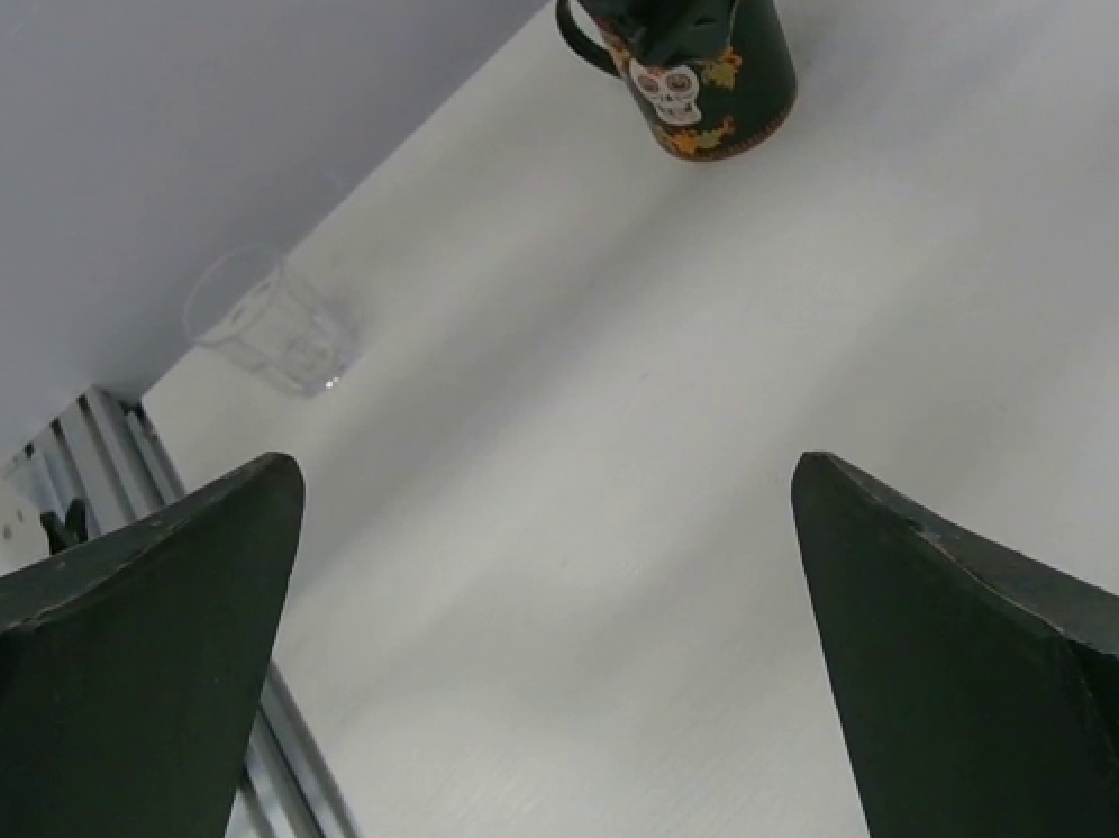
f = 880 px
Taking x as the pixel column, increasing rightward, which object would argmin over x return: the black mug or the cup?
The cup.
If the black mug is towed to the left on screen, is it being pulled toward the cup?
Yes.
